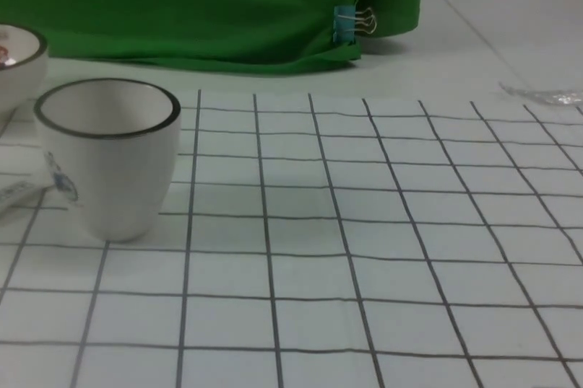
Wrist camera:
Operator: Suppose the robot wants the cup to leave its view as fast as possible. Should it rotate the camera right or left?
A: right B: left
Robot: A
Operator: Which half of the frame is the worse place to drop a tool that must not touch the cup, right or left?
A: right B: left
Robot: B
